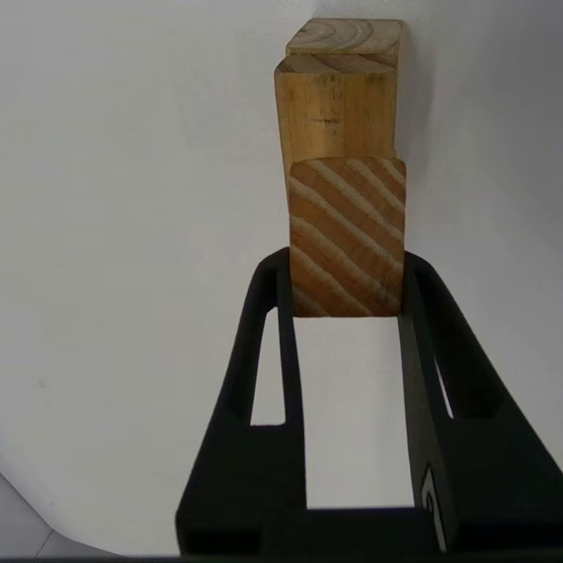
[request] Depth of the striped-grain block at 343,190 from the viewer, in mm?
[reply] About 105 millimeters.
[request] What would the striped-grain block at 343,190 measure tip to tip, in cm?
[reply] Probably 3.4 centimeters.
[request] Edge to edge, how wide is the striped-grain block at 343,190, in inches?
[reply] The striped-grain block at 343,190: about 0.9 inches.
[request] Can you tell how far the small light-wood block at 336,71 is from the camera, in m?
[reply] Somewhere near 0.120 meters.
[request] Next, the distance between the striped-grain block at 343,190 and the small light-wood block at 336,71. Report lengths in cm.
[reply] They're about 3.5 centimeters apart.
